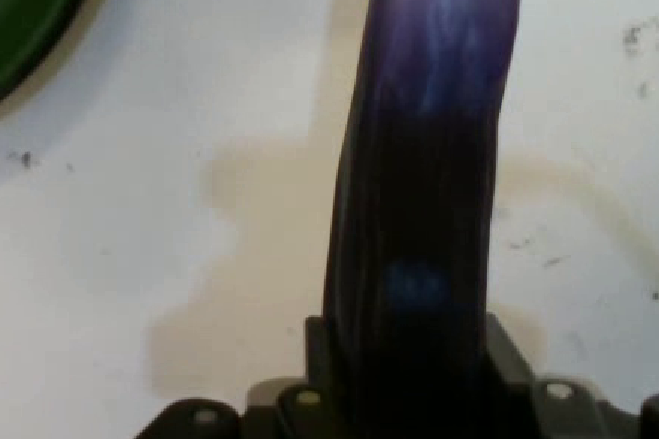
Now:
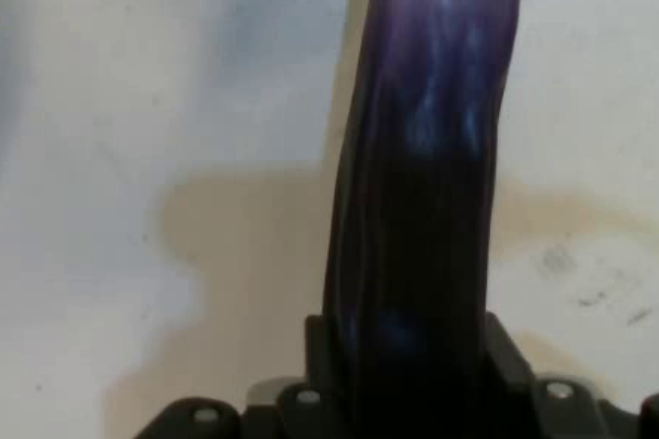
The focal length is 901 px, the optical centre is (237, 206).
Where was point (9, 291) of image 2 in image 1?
[95, 179]
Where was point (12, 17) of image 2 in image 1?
out of view
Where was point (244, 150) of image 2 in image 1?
[284, 98]
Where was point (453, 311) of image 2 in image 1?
moved
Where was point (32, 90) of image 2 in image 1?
[135, 32]
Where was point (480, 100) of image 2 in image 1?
moved
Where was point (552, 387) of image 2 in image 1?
on the gripper
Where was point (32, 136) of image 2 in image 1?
[129, 66]
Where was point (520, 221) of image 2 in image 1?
hidden
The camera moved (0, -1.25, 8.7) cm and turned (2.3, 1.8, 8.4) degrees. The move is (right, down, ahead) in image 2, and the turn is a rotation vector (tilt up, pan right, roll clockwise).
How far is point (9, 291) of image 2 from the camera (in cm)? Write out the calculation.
Match in image 1: (95, 179)
Lens distortion: small
Corrected for the turn = (95, 179) rotated by (-2.3, -1.8, -8.4) degrees = (66, 238)
Parallax in x = 66 - 9 = 57 px
Pixels from centre = 66 - 237 = -171 px
Depth = (focal length × move right - pixels from centre × move ahead) / parallax = (901 × 0 - (-171) × 8.7) / 57 = (0 - (-1487.7)) / 57 = 1487.7 / 57 = 26.1 cm
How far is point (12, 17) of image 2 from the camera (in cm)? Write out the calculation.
Match in image 1: out of view, so can't triangulate
Estimated depth ≈ 24.6 cm
